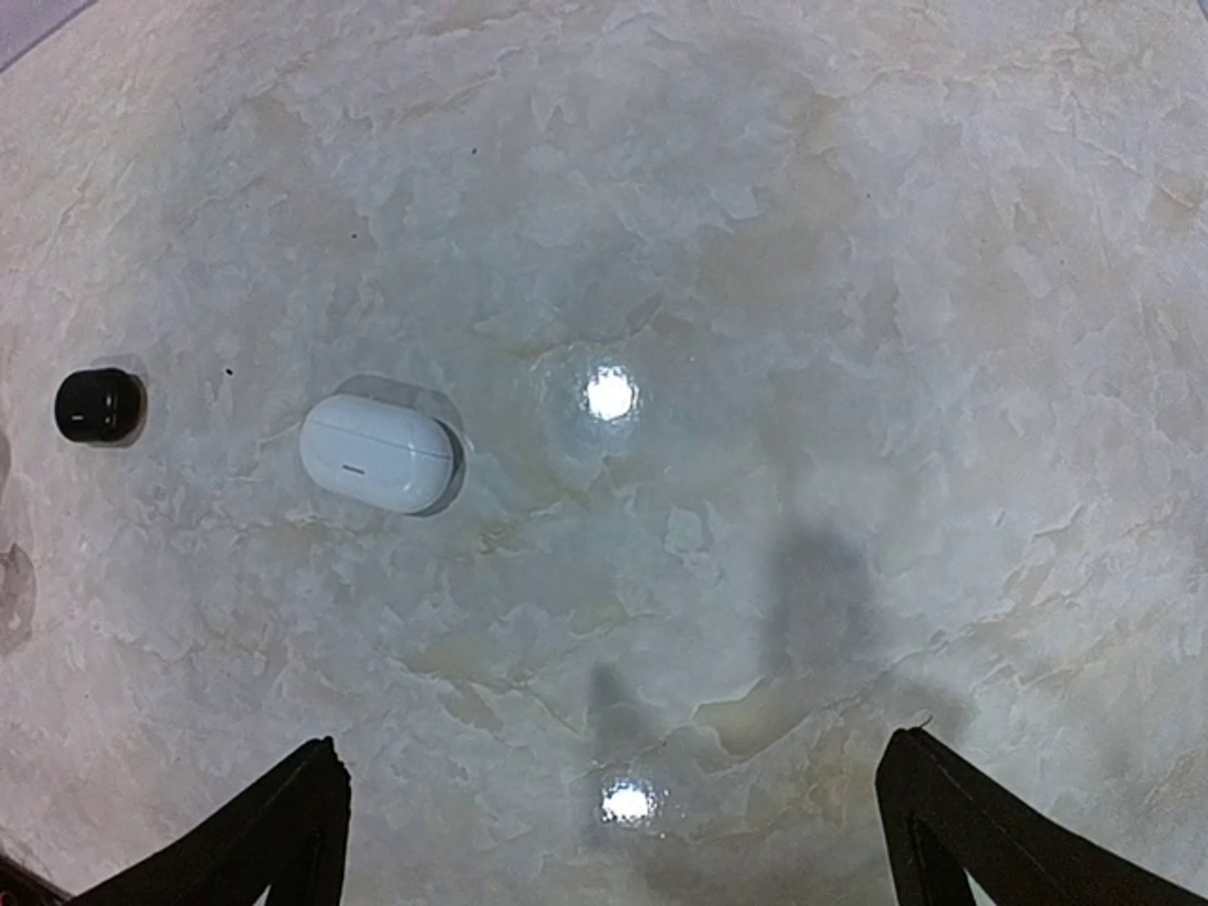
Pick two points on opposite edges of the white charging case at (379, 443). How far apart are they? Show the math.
Actual size ~ 3.8 cm
Endpoints: (363, 501), (390, 406)
Size in the image = sqrt((390 - 363)**2 + (501 - 406)**2) = 99 px
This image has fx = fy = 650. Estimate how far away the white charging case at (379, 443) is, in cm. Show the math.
Distance = focal length * actual size / size in the image = 650 * 3.8 / 99 = 24.9 cm
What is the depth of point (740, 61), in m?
0.242
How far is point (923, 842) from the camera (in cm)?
7.8
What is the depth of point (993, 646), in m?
0.215
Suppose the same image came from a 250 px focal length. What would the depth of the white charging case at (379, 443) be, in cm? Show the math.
Distance = focal length * actual size / size in the image = 250 * 3.8 / 99 = 9.6 cm
